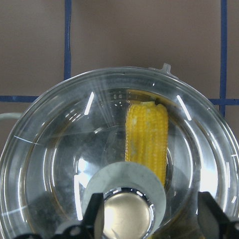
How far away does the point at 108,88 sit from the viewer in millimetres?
230

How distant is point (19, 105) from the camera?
356 mm

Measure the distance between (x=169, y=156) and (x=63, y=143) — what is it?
0.450 feet

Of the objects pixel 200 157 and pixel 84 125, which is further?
pixel 84 125

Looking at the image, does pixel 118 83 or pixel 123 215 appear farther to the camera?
pixel 118 83

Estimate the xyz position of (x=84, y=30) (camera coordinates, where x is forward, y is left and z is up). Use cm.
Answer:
(35.1, 5.2, 13.3)

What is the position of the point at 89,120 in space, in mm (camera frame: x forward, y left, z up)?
(294, 37, -1)

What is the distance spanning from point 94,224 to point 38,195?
6.48 inches

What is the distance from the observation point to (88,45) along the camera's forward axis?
35.1 centimetres

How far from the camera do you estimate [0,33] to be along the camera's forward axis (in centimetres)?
35.3

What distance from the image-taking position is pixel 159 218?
18.0 cm

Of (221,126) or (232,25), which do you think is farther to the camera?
(232,25)

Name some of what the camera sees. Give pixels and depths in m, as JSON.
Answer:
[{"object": "knob", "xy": [127, 213], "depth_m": 0.160}]

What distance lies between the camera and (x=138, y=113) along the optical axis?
25.9 centimetres

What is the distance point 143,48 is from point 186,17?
3.20 inches

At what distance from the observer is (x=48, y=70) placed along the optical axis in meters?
0.354

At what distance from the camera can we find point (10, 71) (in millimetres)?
355

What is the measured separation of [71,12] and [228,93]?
0.267 meters
